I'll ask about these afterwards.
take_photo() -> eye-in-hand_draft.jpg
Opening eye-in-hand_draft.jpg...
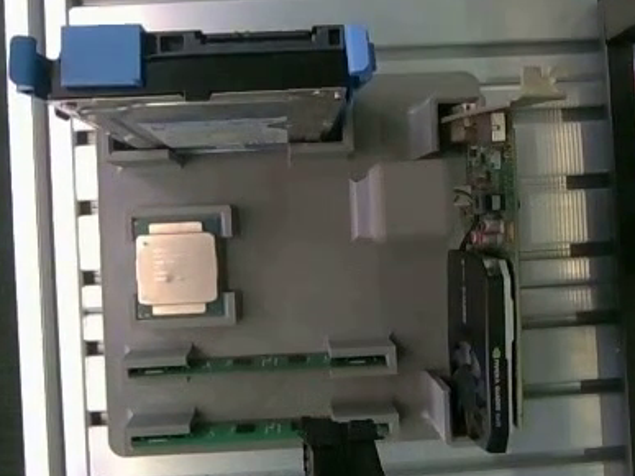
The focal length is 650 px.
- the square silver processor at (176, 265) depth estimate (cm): 34.6
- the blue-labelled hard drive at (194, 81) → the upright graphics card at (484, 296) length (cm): 16.3
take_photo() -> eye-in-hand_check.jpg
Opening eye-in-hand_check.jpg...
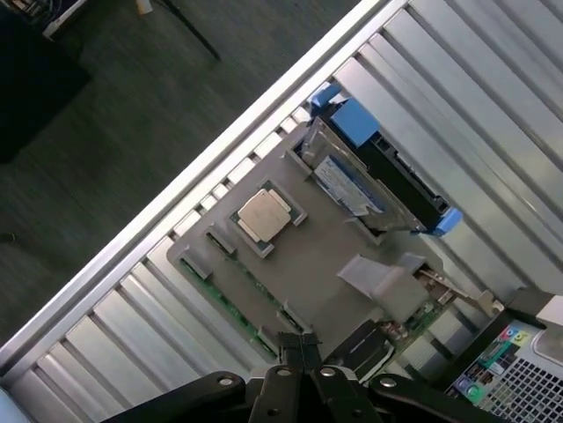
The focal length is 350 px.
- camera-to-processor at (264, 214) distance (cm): 34.9
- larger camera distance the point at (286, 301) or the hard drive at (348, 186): point at (286, 301)
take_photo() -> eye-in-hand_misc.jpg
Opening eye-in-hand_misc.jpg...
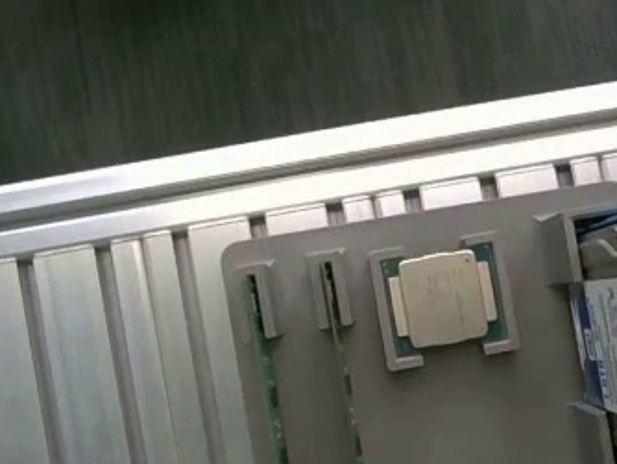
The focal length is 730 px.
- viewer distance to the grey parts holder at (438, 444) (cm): 34.9
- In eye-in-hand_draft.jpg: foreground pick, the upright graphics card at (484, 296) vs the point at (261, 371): upright graphics card at (484, 296)
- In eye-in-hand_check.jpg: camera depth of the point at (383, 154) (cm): 21.9
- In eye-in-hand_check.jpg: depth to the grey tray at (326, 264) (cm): 36.3
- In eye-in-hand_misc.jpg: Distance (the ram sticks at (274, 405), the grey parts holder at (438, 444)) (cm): 8.3
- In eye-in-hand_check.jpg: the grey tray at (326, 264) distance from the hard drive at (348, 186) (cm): 11.4
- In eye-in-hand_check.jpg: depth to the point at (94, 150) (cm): 120.9
